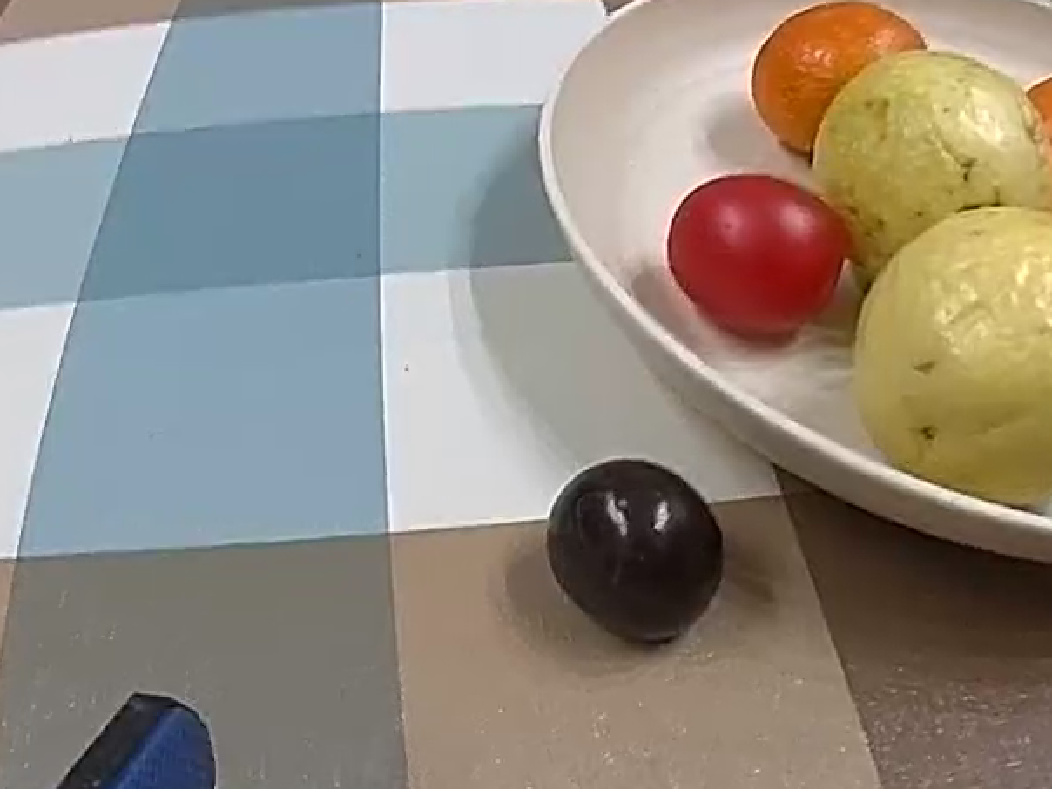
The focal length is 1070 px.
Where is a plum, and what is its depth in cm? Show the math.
Location: (636, 547)
Opposite edges: (568, 481), (702, 615)
Size in pixels = √((702 - 568)² + (615 - 481)²) = 190 px
Real size ≈ 3.1 cm
Distance = focal length × real size / size in pixels = 1070 × 3.1 / 190 = 17.5 cm
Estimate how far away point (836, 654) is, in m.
0.183
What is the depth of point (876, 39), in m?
0.257
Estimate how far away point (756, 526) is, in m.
0.201
